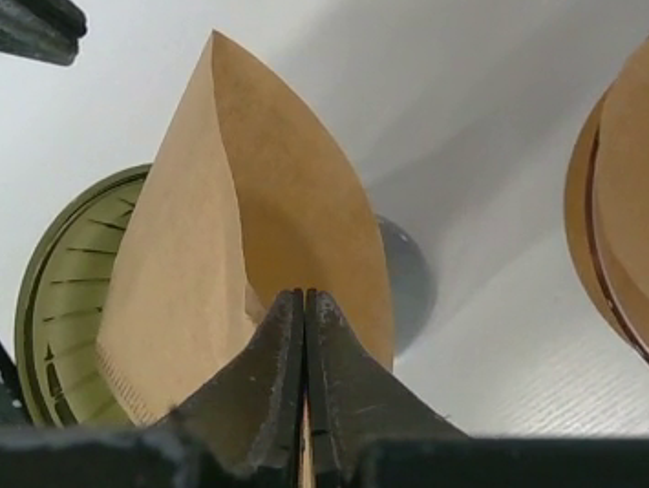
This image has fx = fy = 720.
Relative to the camera, is point (147,240) nearer than point (346,19)? Yep
What's the camera depth reading for point (92,211)? Measure in metres. Roughly is fine. About 0.21 m
Camera distance of point (275,92)? Measure in metres. Roughly is fine. About 0.18 m
Could you figure out which of point (439,286) and point (24,211) is farther away? Point (24,211)
Could you check if point (432,148) is closer to the camera than 0.27 m? Nope
